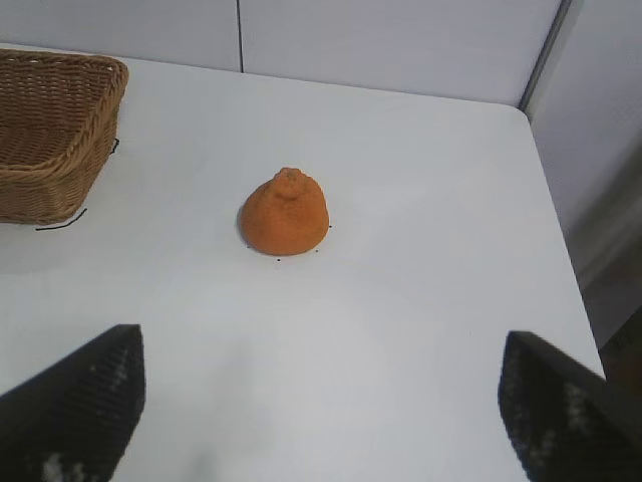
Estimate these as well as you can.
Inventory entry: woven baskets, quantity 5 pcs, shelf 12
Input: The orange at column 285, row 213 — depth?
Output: The camera is 44.5 centimeters from the orange at column 285, row 213.
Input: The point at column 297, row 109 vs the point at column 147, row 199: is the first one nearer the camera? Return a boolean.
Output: False
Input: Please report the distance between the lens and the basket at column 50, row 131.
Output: The depth is 58.2 centimeters.
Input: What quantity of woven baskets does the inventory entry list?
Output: The entry lists 5 pcs of woven baskets.
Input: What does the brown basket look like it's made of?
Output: It looks like woven wicker or a similar woven material.
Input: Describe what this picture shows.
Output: A rounded orange object with a small bump on top sits on a white table, with part of a brown basket at the left and dark gripper fingers at the bottom corners.
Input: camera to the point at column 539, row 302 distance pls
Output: Around 44.5 centimeters.
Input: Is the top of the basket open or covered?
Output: Open
